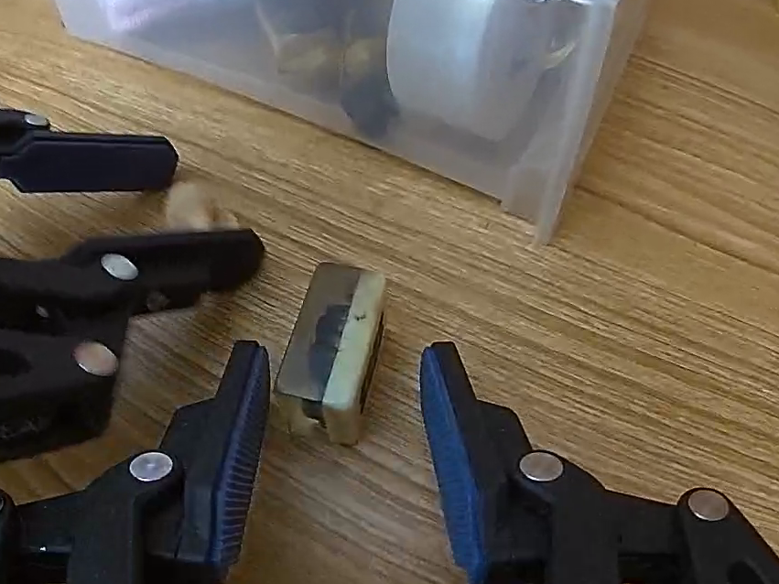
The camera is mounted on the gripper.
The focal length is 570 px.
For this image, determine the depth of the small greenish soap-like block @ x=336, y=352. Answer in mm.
Somewhere near 113 mm.
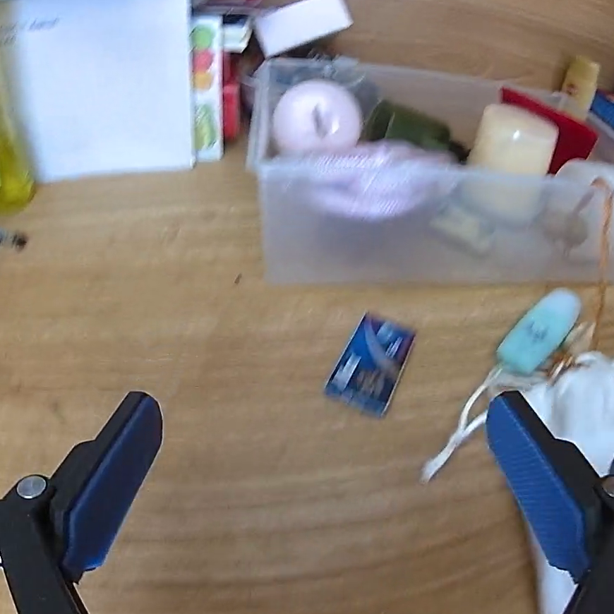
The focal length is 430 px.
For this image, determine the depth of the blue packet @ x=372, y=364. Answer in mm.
Somewhere near 185 mm.
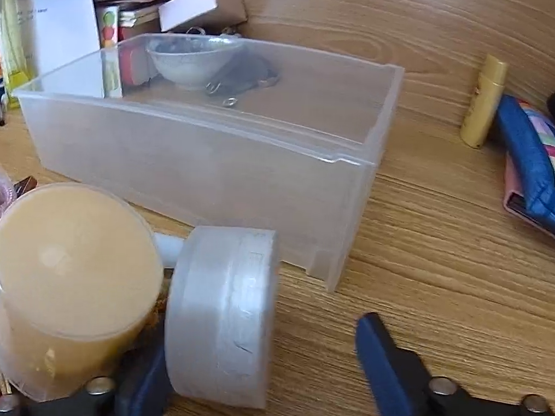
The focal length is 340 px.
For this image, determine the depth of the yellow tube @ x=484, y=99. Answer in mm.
Somewhere near 266 mm.
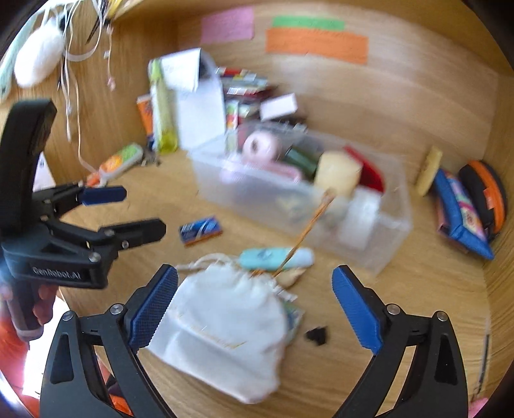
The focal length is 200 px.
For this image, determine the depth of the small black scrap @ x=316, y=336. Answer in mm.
Somewhere near 136 mm.
